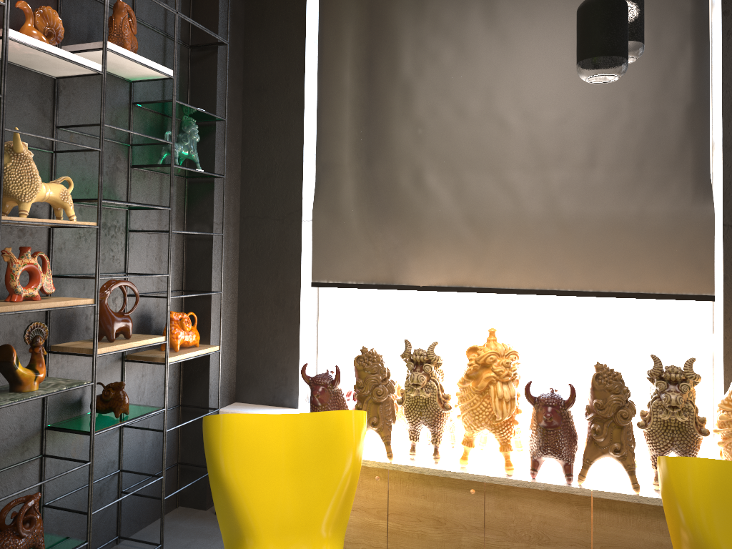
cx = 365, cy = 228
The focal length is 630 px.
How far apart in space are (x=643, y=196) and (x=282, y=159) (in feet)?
6.83

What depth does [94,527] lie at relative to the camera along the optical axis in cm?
309

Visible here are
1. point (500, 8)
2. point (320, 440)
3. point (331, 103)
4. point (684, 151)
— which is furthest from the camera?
point (331, 103)

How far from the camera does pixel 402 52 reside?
3.68 metres

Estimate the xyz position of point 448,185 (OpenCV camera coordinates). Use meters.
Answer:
(0.47, -0.24, 3.58)

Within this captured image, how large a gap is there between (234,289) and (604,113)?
2388mm

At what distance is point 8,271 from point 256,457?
120cm

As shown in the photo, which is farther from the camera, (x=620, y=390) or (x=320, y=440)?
(x=620, y=390)

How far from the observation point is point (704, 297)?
3136 mm

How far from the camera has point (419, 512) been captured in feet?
9.66

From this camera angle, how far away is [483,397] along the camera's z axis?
2792 millimetres

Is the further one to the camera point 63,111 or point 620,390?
point 63,111

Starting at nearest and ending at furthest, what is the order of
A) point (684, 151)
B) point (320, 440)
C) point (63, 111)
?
point (320, 440)
point (63, 111)
point (684, 151)

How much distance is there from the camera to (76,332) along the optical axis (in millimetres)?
2981

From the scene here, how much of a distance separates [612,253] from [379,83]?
5.32ft

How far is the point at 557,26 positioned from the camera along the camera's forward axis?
3430mm

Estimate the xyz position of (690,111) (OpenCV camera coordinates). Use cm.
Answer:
(164, -59, 320)

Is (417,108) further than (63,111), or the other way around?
(417,108)

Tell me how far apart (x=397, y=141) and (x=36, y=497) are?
2.46 metres

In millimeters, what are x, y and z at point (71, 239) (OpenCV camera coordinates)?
(-1374, 49, 2945)

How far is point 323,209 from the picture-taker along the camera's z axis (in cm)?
383

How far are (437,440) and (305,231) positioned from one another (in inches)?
60.6

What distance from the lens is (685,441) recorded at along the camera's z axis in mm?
2598
